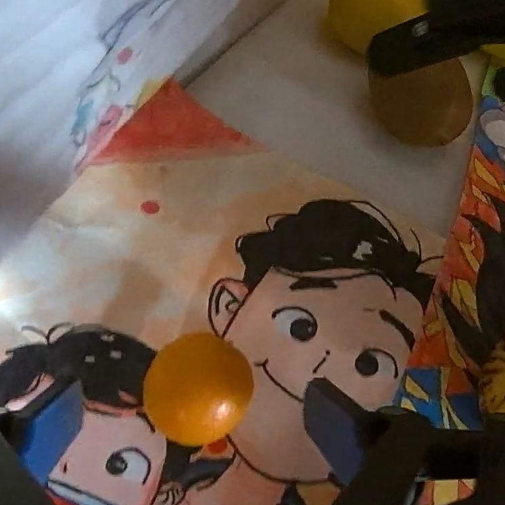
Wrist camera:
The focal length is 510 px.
Operator: Does hugging the left side of the frame give more or less clearance from the lemon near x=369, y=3 than hugging the right side?
Robot: more
Operator: With x increasing rightward in the image, would sorting the list [the small orange fruit near x=199, y=380, the lemon] by ascending x leave it unchanged?
Robot: yes
